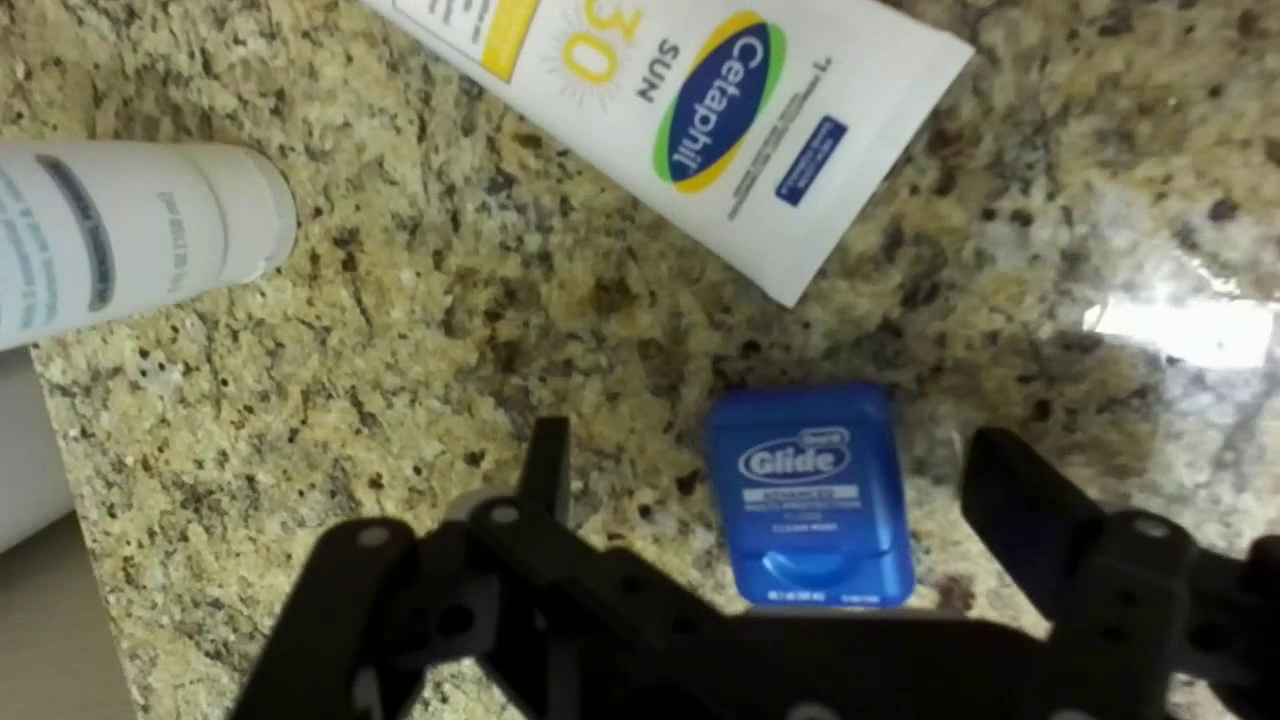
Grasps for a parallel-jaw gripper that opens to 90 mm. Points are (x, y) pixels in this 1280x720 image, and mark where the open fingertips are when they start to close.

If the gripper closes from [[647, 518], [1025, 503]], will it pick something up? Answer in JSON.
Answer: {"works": true}

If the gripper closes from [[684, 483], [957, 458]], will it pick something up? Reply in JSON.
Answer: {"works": true}

